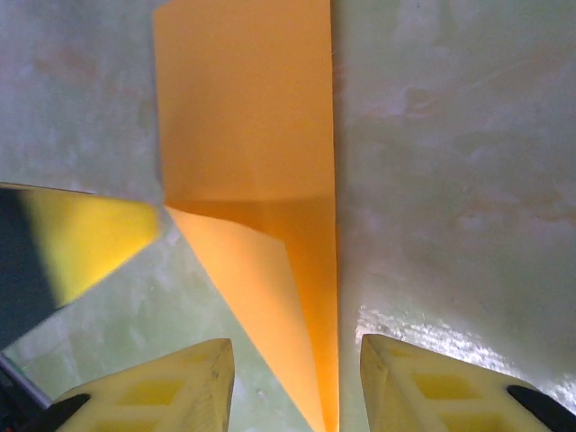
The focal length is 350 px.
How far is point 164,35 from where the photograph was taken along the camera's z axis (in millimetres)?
174

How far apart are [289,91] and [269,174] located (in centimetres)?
3.4

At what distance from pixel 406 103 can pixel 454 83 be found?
1.5 centimetres

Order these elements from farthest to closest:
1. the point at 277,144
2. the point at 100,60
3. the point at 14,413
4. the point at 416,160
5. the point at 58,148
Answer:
the point at 14,413, the point at 58,148, the point at 100,60, the point at 277,144, the point at 416,160

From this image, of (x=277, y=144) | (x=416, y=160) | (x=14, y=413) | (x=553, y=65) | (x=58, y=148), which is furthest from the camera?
(x=14, y=413)

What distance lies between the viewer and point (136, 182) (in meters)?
0.199

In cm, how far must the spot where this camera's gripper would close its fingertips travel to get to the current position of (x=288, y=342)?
5.9

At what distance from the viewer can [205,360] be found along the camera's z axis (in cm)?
7.7

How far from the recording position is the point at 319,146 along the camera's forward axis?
0.434 ft

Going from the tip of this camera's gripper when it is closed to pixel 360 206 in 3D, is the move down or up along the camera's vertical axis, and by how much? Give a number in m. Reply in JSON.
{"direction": "up", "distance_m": 0.040}

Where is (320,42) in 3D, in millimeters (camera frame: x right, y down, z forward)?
(11, -64, 128)

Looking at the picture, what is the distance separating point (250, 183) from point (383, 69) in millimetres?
69

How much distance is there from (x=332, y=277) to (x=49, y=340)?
280mm

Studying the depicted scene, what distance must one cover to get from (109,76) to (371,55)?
16.1cm

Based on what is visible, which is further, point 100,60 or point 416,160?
point 100,60

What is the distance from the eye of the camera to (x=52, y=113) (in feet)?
0.807

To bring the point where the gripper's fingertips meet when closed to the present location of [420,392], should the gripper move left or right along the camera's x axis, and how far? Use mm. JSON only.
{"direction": "right", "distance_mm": 22}

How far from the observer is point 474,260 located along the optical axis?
10.8 centimetres

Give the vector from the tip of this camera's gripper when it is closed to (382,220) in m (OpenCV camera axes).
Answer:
(0.031, -0.035, 0.030)

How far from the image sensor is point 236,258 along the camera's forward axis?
0.528ft

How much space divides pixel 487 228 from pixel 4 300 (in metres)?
0.140

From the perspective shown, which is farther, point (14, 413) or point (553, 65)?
point (14, 413)

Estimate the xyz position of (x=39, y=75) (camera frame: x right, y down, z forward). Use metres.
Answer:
(-0.182, -0.103, 0.251)

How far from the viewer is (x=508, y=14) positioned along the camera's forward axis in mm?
97

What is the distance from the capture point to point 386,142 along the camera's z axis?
0.391 ft

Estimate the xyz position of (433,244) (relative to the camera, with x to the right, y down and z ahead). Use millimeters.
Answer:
(47, 9, 114)

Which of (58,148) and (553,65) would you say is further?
(58,148)
